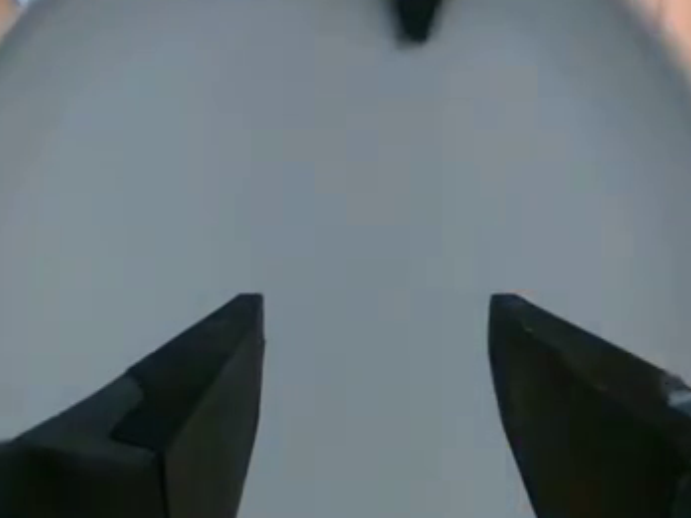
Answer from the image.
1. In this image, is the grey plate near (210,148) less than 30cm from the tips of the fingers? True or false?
true
